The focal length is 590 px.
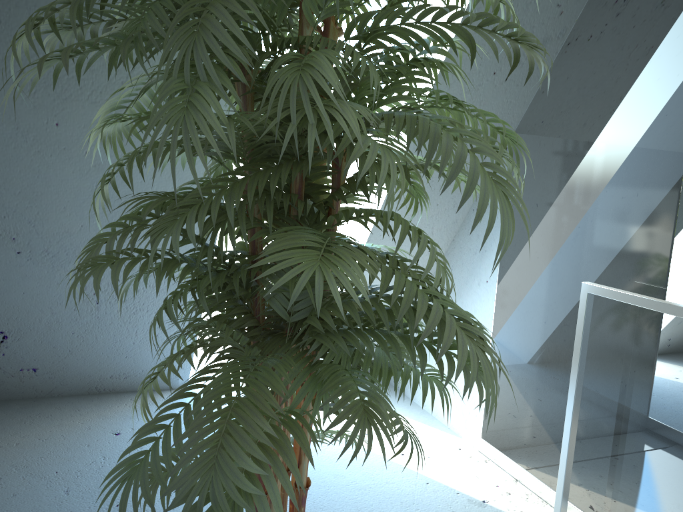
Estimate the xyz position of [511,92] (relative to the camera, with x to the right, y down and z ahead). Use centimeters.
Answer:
(65, -62, 225)

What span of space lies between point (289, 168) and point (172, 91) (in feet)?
0.91

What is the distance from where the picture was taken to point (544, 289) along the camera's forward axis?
222cm

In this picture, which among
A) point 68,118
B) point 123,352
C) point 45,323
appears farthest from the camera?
point 123,352

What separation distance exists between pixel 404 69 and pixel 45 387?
7.89 feet

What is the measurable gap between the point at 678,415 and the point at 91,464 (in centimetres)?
201

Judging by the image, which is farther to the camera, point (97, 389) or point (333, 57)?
point (97, 389)

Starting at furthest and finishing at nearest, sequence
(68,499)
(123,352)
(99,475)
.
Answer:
1. (123,352)
2. (99,475)
3. (68,499)

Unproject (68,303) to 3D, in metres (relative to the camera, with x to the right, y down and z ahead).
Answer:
(-1.12, 0.20, 2.42)

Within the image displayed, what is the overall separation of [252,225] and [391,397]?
2.32 m

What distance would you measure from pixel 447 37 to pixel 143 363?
2.26 meters

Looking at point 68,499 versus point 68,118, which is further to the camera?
point 68,499

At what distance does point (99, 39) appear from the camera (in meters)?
0.91

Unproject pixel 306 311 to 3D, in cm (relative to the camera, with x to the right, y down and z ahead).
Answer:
(-7, 10, 111)

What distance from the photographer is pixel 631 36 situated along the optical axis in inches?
73.5

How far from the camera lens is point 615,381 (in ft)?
6.27

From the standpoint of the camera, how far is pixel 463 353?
851 mm

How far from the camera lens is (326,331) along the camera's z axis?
1055 mm

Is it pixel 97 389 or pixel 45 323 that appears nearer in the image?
pixel 45 323

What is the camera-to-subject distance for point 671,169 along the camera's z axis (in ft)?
5.68

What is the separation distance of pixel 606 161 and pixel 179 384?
2247mm

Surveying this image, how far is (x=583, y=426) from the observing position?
2.03 m

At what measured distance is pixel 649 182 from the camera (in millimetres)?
1800
